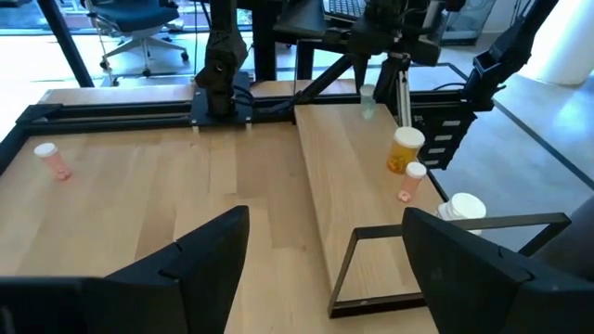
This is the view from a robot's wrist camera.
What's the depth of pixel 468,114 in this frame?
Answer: ~0.74 metres.
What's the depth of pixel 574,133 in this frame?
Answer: ~2.18 metres.
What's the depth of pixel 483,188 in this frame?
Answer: ~1.68 metres.
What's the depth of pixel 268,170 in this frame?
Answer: ~0.54 metres.
